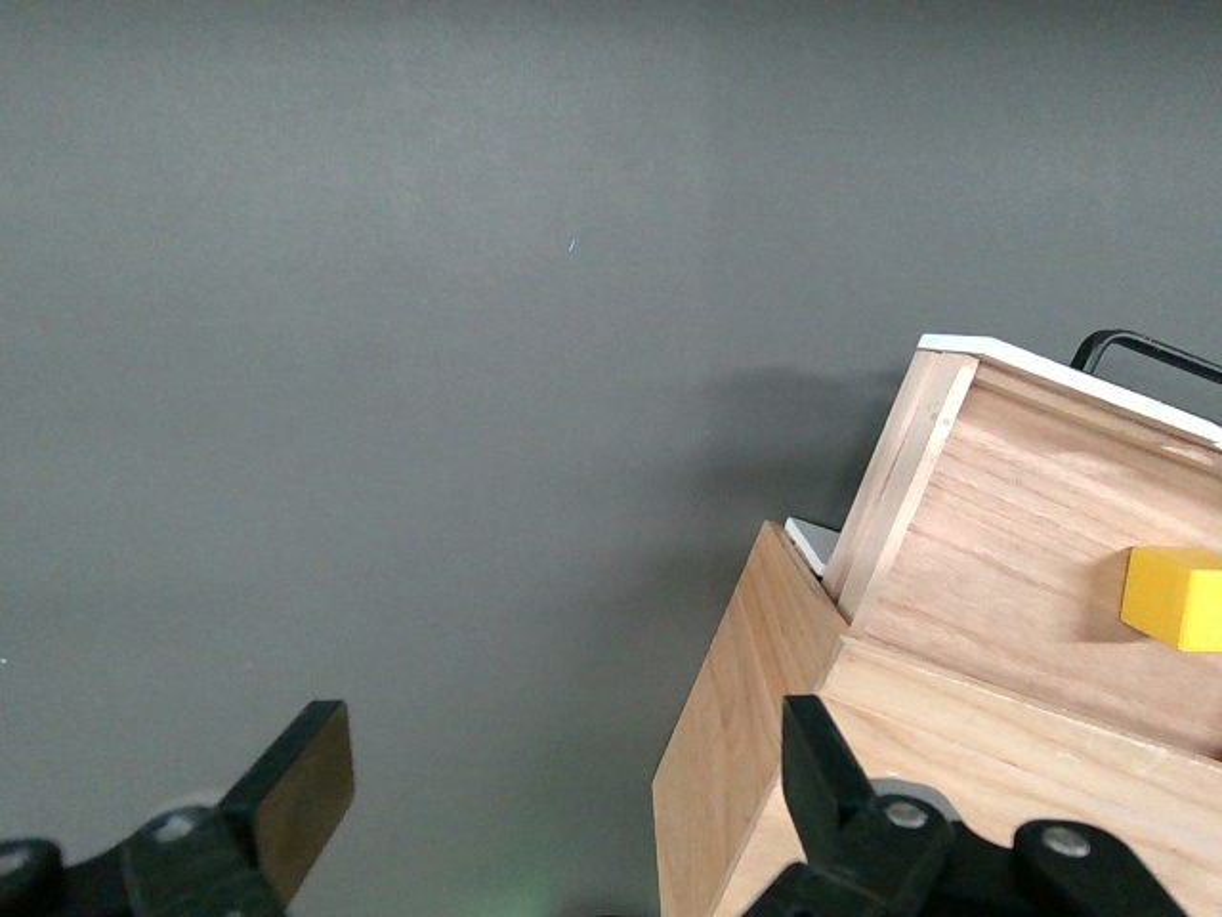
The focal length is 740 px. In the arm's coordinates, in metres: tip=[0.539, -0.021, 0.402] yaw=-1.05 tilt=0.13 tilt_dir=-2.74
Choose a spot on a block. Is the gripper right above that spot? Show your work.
Block: pixel (1173, 598)
Spot straight below the gripper: (610, 433)
Error right in the image ≈ 0.335 m
Error up in the image ≈ -0.081 m
Image right, in the arm's axes = (cos(yaw), sin(yaw)) = (cos(-1.05), sin(-1.05)) = (0.498, -0.867)
Image up, in the arm's axes = (-sin(yaw), cos(yaw)) = (0.867, 0.498)
Move = error right × image right + error up × image up = 0.335 × (0.498, -0.867) + (-0.081) × (0.867, 0.498) = (0.097, -0.331) m
New position = tip + move = (0.539, -0.021) + (0.097, -0.331) = (0.636, -0.352) m
Distance to move = √(0.097² + (-0.331)²) = 0.345 m
Lined up (within 0.02 m)? 0.345 ≥ 0.02, so no
